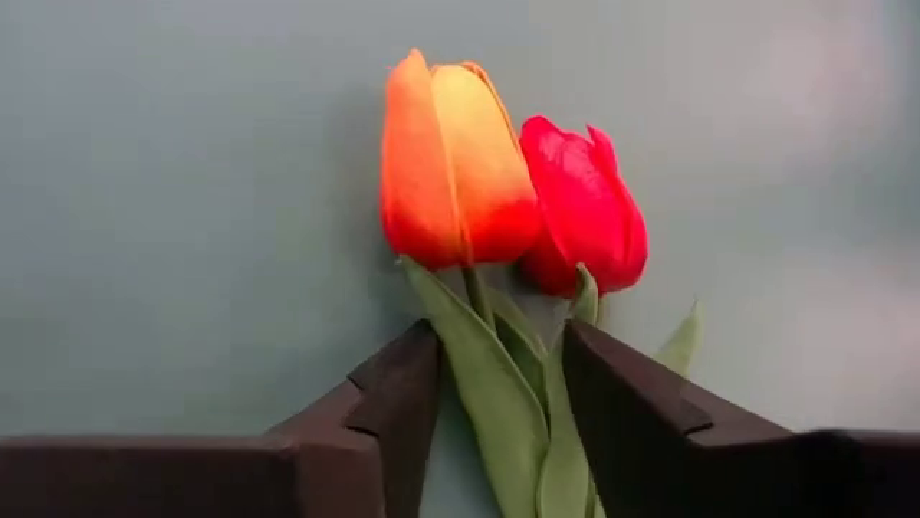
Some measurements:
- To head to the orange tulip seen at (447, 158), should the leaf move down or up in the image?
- Up
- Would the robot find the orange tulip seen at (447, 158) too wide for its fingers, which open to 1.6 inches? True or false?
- False
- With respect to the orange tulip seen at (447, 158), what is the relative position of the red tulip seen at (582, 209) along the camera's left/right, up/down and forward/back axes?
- 1.1 inches right, 0.3 inches down and 0.6 inches forward
